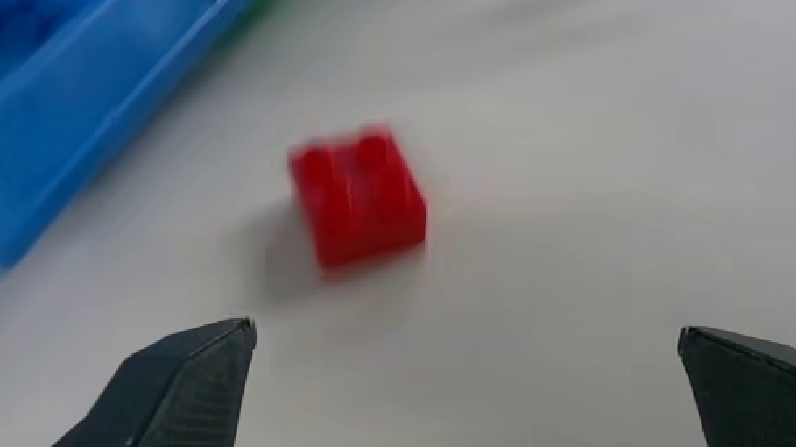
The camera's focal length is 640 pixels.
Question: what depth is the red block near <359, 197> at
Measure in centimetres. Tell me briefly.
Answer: The distance from the camera to the red block near <359, 197> is 18.0 cm.

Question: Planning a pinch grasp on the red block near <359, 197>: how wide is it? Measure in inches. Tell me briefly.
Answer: A gripper closing on the red block near <359, 197> needs an opening of about 1.3 in.

